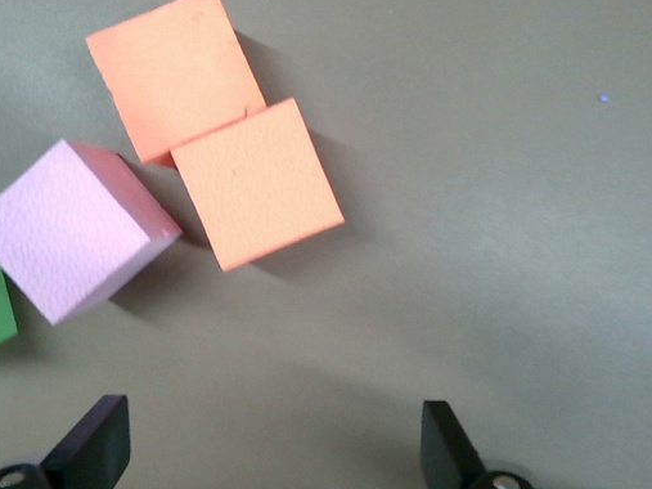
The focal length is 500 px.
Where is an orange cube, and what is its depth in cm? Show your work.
Pixel: (172, 67)
Edge pixels: (116, 105), (241, 51)
Span in pixels = √((241 - 116)² + (105 - 51)²) = 136 px
Actual span ≈ 6.0 cm
Depth = focal length · actual span / span in pixels = 500 · 6.0 / 136 = 22.1 cm
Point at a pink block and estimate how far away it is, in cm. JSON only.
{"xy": [76, 225], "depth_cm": 22.0}
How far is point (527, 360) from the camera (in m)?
0.295
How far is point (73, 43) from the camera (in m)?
0.275
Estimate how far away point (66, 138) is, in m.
0.279
